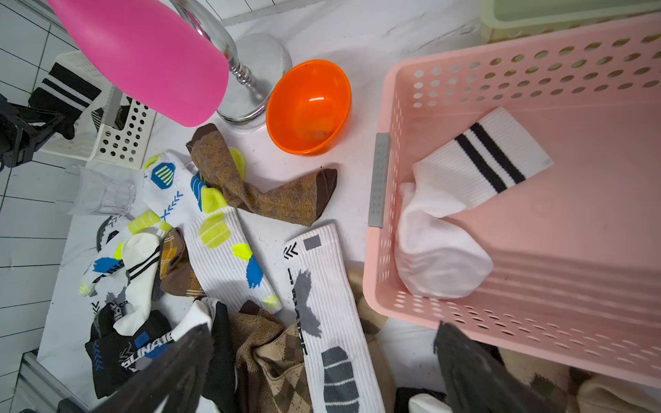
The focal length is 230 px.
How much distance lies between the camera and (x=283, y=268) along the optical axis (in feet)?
1.044

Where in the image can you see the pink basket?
(536, 315)

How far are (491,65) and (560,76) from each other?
0.194ft

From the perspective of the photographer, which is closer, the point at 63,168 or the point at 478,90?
the point at 478,90

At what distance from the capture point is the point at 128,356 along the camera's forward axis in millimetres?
352

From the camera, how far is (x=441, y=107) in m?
0.256

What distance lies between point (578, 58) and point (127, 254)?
593 mm

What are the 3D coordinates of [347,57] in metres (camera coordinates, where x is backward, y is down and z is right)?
(-0.332, -0.200, 0.039)

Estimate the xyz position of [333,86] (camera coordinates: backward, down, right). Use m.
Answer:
(-0.286, -0.139, 0.016)

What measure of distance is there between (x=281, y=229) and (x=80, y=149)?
0.596 meters

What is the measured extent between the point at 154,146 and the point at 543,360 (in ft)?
2.074

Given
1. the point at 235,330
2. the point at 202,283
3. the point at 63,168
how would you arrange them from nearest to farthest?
the point at 235,330 → the point at 202,283 → the point at 63,168

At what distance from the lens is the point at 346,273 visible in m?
0.271

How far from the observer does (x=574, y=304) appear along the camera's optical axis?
0.204 meters

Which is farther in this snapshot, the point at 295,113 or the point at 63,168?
the point at 63,168

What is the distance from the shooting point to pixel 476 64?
7.88 inches

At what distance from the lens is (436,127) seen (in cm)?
26.8

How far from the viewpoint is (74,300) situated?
49.4 cm
